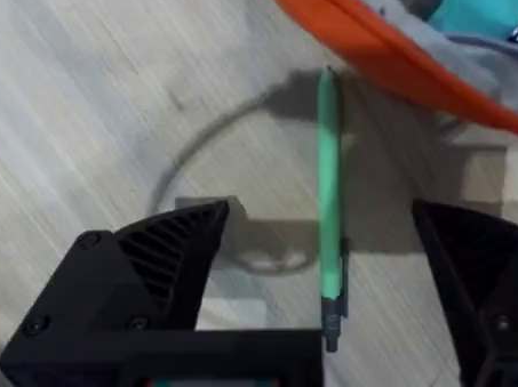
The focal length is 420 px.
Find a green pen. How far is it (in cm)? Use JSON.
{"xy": [327, 204], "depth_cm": 20.6}
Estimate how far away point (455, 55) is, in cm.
11.2
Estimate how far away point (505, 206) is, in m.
0.206
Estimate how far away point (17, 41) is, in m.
0.210
